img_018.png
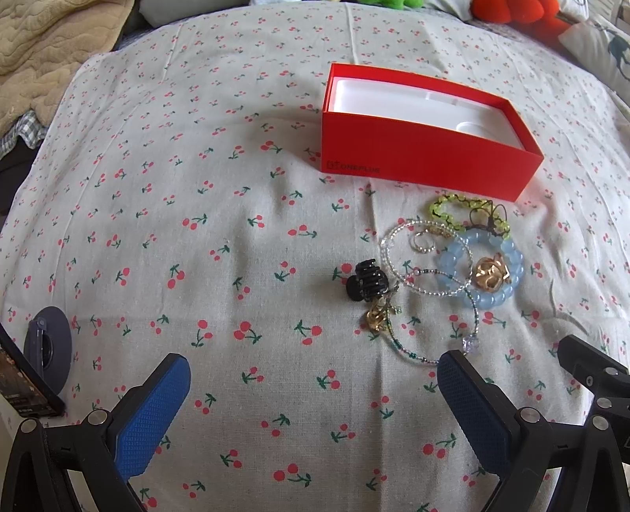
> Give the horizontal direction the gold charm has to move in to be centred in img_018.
left
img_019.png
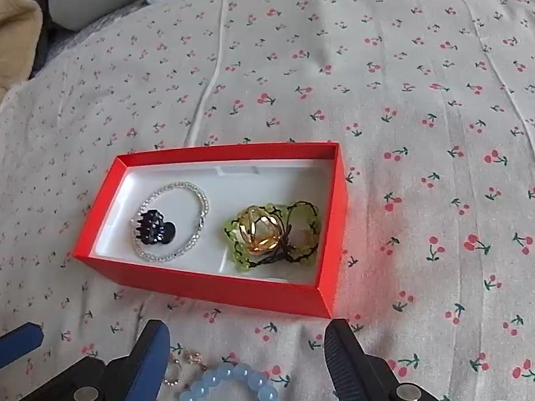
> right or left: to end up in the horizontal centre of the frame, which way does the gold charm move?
right
